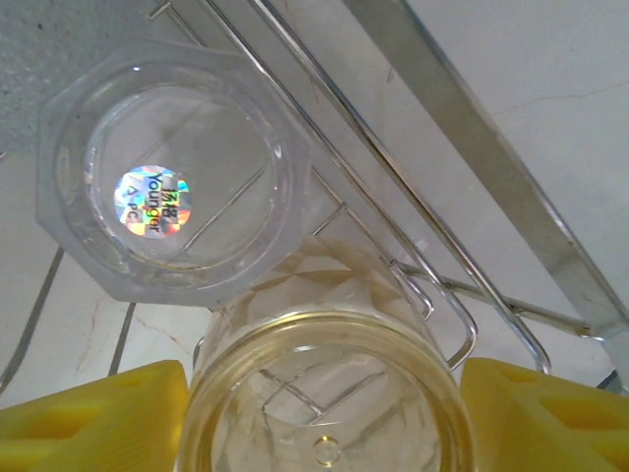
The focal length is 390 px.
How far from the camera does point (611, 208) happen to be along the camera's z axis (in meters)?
0.19

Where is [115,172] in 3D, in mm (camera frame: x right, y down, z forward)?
(-79, -25, 152)

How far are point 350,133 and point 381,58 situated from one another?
0.03m

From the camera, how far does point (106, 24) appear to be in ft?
0.46

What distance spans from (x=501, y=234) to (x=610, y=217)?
0.06 metres

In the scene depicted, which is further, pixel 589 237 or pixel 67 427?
pixel 589 237

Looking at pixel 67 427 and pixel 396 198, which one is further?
pixel 396 198

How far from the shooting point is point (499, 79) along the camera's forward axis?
0.17 metres

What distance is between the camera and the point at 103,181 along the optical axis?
0.15m

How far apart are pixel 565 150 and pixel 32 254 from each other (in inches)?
9.28

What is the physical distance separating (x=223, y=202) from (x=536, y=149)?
0.470ft

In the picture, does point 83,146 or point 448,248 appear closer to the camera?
point 83,146

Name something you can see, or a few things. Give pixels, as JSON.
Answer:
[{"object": "amber cup", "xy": [324, 394]}]

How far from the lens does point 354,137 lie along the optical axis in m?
0.16

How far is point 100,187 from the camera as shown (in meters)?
0.15

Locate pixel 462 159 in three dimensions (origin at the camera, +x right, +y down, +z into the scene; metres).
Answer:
(0.066, -0.034, 0.171)

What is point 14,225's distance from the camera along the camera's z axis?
0.15 meters

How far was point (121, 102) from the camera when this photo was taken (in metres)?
0.15
